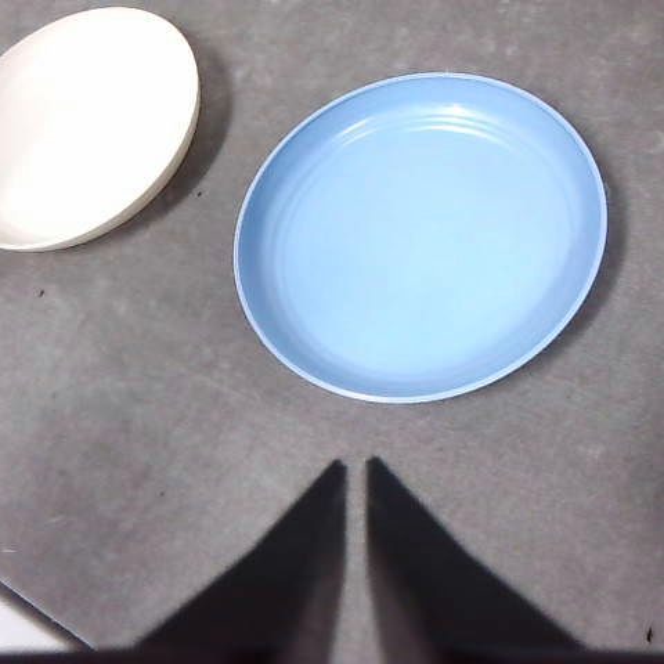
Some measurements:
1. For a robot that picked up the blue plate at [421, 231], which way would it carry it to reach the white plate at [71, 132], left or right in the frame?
Left
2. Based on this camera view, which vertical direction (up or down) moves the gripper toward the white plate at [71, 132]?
Up
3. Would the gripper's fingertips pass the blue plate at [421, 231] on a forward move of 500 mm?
Yes
